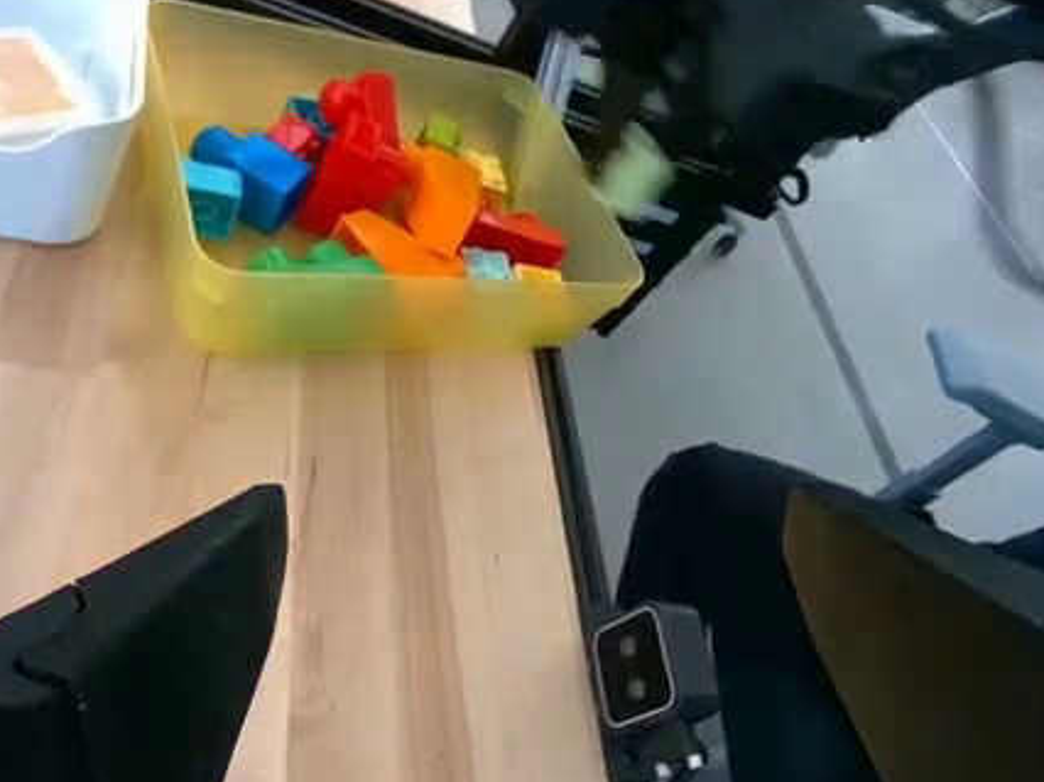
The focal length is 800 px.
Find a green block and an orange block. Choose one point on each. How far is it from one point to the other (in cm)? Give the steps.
Green block: at (439, 136), depth ≈ 50.9 cm
Orange block: at (444, 207), depth ≈ 43.5 cm
Gap in the image plane ≈ 6.1 cm
Depth gap = 50.9 - 43.5 = 7.4 cm
Distance = √(gap in the image plane² + depth gap²) = √(6.1² + 7.4²) = 9.6 cm
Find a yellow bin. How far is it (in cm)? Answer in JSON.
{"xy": [231, 60], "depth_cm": 44.3}
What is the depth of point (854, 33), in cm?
27.8
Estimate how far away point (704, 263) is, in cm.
237.2
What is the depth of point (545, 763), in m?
0.33
